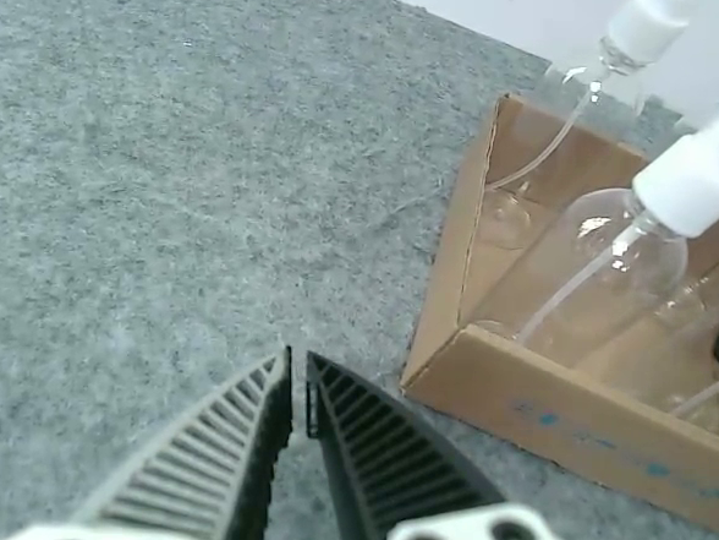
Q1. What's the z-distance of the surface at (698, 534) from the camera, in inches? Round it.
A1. About 9 in.

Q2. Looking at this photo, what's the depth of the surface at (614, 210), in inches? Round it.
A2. It's 6 in away.

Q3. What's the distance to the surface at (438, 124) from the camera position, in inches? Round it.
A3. Approximately 13 in.

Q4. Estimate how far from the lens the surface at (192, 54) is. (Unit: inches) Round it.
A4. The camera is 12 in from the surface at (192, 54).

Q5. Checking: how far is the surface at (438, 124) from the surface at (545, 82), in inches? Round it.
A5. Best guess: 4 in.

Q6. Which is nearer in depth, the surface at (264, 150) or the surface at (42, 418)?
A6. The surface at (42, 418) is nearer.

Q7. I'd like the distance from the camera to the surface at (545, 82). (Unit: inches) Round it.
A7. 10 in.

